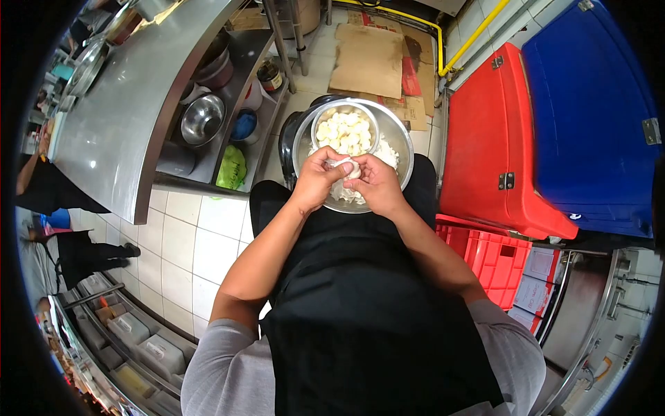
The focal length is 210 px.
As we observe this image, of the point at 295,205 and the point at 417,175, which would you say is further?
the point at 417,175

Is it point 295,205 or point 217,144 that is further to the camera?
point 217,144

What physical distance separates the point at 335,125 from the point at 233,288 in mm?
457

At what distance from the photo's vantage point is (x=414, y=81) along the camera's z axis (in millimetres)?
1120

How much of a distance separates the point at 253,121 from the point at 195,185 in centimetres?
46.7

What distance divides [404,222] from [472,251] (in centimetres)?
41.5

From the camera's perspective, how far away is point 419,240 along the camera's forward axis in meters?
0.413

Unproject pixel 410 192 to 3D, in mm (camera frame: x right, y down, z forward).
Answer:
(185, -37, 570)

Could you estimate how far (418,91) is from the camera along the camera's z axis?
1.119m

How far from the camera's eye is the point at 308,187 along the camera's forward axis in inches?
15.41

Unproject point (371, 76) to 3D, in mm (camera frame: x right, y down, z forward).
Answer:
(167, -771, 1103)

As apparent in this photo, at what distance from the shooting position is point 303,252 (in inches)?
17.31

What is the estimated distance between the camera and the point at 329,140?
0.536 m

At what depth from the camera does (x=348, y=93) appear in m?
1.126

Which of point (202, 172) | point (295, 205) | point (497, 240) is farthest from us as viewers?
point (497, 240)

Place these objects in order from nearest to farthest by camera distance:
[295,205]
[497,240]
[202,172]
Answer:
[295,205], [202,172], [497,240]

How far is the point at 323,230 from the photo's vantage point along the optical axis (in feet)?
1.760

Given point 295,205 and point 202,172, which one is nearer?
point 295,205

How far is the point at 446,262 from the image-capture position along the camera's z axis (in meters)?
0.392

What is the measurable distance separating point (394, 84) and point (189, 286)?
69.03 inches

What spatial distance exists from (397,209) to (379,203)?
37 millimetres

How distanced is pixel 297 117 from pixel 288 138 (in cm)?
7.9

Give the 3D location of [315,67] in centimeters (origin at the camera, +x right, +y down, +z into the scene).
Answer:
(-17.2, -85.3, 111.3)
